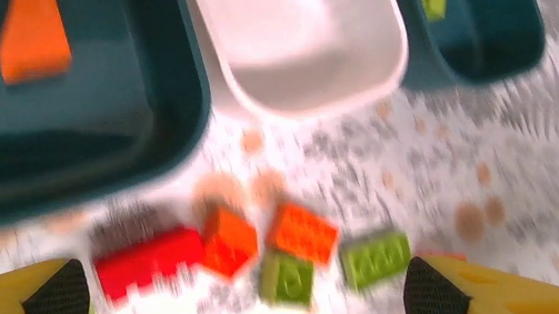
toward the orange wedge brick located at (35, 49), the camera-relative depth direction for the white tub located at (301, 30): closer
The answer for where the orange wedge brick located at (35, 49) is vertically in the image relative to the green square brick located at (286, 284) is up.
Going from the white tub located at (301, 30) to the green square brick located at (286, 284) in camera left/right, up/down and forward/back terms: 2.1cm left, 19.0cm down and 7.0cm back.
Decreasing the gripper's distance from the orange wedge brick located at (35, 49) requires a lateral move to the left.
